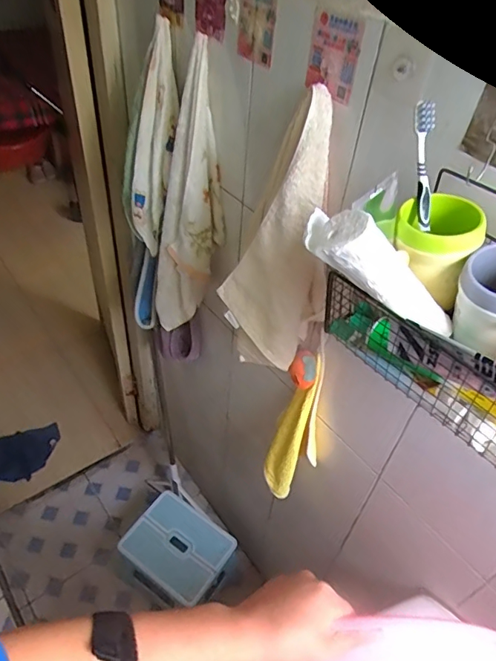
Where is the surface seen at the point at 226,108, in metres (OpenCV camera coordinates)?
(-0.037, -0.371, 0.795)

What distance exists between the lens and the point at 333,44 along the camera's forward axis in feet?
1.809

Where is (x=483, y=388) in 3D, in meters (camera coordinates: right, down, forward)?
(0.184, 0.046, 0.373)

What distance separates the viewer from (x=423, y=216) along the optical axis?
0.456 meters

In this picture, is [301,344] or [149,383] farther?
[149,383]

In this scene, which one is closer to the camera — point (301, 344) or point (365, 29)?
point (365, 29)

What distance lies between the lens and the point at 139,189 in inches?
35.78

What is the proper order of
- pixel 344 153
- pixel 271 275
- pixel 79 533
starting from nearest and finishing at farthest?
1. pixel 344 153
2. pixel 271 275
3. pixel 79 533

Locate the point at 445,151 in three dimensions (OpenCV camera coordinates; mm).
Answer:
(196, -178, 474)

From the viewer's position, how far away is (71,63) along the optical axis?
106.8cm

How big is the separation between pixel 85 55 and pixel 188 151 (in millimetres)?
521

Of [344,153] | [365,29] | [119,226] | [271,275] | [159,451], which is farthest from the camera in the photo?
[159,451]

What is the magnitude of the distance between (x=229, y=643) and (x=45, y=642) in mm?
143

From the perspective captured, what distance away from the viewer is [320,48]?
22.34 inches

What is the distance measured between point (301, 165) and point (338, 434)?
1.552ft

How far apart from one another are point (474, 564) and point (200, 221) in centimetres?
69.1

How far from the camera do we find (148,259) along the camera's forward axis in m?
1.019

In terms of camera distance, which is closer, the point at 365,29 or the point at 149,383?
the point at 365,29

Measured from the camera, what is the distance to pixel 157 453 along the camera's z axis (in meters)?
1.688

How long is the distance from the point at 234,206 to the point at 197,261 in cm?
12.5

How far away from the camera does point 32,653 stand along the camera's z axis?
0.320 metres

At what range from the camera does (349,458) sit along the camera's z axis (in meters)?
0.864

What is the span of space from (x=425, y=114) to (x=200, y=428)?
4.169ft
